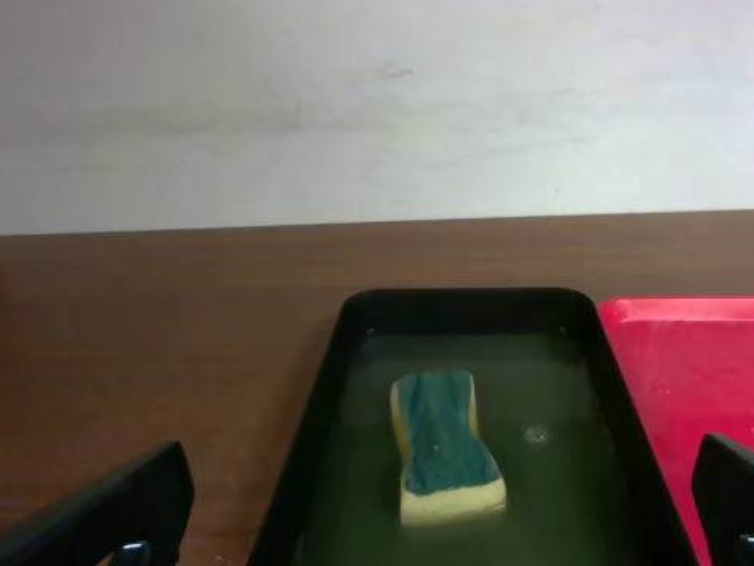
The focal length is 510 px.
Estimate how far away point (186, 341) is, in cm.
42.3
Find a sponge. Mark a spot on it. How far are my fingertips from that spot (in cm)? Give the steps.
Where the fingertips would meet: at (441, 464), depth ~ 9.5 cm
Sponge: at (453, 489), depth ~ 25.8 cm
Forward = object depth - fingertip depth = 25.8 - 9.5 = 16.3 cm
Right of the fingertips ~ 0.4 cm
Down from the fingertips ~ 7.0 cm
Total distance = sqrt(forward**2 + right**2 + down**2) = sqrt(16.3**2 + 0.4**2 + 7.0**2) = 17.7 cm
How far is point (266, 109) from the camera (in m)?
0.561
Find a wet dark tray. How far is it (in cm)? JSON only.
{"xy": [589, 516], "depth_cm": 26.9}
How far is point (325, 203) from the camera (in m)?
0.614
